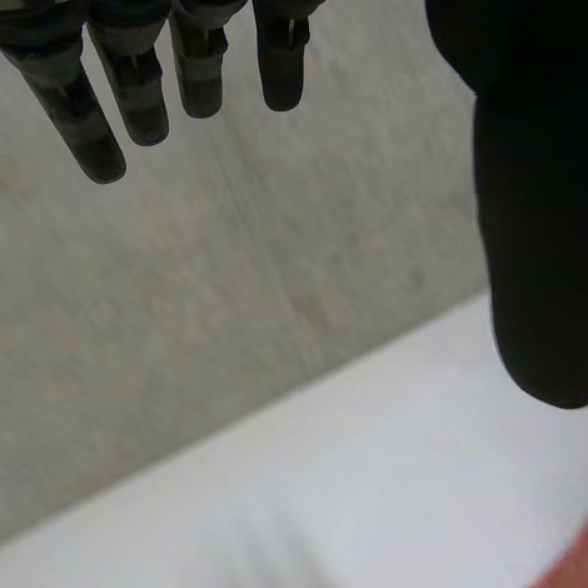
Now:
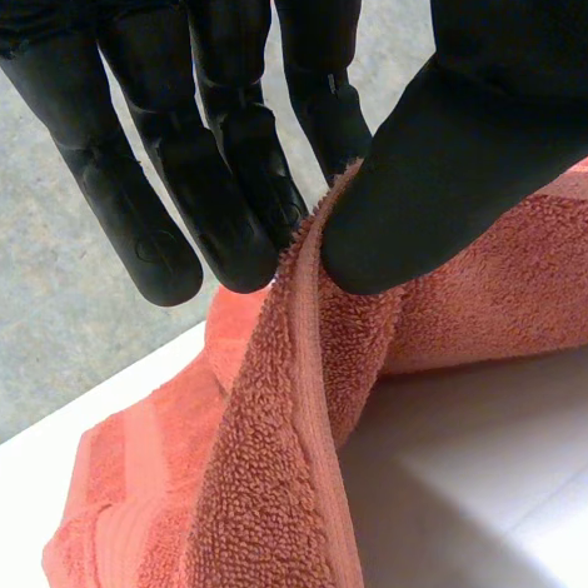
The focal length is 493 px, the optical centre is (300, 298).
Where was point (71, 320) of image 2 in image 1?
[82, 427]
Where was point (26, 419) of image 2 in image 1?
[21, 525]
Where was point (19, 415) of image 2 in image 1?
[14, 521]
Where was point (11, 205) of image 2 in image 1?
[42, 312]
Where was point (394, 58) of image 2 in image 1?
[416, 198]
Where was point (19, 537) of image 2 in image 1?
out of view
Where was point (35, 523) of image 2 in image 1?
out of view
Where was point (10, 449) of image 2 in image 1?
[1, 562]
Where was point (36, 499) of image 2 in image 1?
out of view
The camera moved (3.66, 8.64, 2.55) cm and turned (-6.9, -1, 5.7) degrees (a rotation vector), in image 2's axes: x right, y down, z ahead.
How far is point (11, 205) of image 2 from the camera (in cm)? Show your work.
Match in image 1: (42, 312)
Lens distortion: small
With the camera's turn undone = (42, 312) rotated by (6.9, 1, -5.7) degrees = (52, 278)
Shift in y = 278 - 205 = 73 px
Pixels from centre = 278 - 298 = -20 px
Depth = (focal length * move down - pixels from centre * move ahead) / shift = (493 * 8.64 - (-20) * 2.55) / 73 = (4259.52 - (-51)) / 73 = 4310.52 / 73 = 59.0 cm
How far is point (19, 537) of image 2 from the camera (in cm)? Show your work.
Match in image 1: out of view, so can't triangulate
Depth: about 33.5 cm
